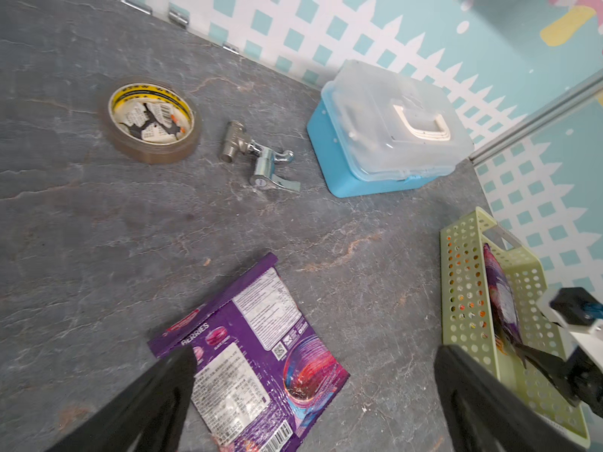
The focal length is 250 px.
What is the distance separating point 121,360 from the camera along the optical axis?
219mm

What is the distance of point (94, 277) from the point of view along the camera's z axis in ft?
0.753

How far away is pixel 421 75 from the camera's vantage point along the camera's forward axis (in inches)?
20.65

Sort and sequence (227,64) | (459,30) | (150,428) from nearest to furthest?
(150,428) < (227,64) < (459,30)

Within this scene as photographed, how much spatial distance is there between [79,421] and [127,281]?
9.8 centimetres

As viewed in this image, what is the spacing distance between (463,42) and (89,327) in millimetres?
688

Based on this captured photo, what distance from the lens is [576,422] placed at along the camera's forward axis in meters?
0.368

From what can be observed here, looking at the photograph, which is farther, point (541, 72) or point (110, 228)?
point (541, 72)

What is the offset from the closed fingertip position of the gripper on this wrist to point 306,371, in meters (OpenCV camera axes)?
(0.002, 0.091, 0.164)

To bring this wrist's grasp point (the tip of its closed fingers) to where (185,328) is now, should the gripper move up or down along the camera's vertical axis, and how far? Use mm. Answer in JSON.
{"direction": "down", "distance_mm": 38}

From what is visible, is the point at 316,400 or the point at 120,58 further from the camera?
the point at 120,58

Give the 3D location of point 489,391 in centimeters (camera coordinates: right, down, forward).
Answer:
(5.2, 4.2, 6.8)

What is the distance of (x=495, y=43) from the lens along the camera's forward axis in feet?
1.560

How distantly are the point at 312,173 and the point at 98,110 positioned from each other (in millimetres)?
271

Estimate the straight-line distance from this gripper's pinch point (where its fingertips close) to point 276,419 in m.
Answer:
0.182

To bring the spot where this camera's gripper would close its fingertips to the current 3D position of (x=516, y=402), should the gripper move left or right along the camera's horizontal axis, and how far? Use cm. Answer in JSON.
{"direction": "right", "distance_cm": 5.2}

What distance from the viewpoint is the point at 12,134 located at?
239 millimetres

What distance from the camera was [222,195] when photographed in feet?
1.030

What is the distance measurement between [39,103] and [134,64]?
11.3 centimetres

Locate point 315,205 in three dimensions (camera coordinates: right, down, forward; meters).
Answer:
(0.022, -0.030, 0.379)

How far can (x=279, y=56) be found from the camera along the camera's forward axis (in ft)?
1.547

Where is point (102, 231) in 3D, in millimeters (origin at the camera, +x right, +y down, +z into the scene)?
(-186, 4, 245)

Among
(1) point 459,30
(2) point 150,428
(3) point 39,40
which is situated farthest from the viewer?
(1) point 459,30

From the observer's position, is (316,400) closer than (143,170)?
Yes

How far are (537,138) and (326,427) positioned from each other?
0.845 metres

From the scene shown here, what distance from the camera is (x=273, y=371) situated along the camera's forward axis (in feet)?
0.806

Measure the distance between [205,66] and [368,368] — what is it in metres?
0.455
